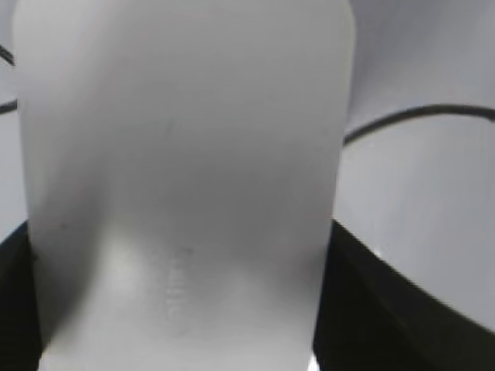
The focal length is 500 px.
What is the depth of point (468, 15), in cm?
15.7
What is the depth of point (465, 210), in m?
0.18
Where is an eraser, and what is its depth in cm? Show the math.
Position in the image: (180, 122)
Opposite edges: (24, 177), (336, 177)
Size in pixels = 336 - 24 = 312 px
Real size ~ 6.2 cm
Depth = focal length * real size / size in pixels = 500 * 6.2 / 312 = 9.9 cm
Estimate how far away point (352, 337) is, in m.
0.09
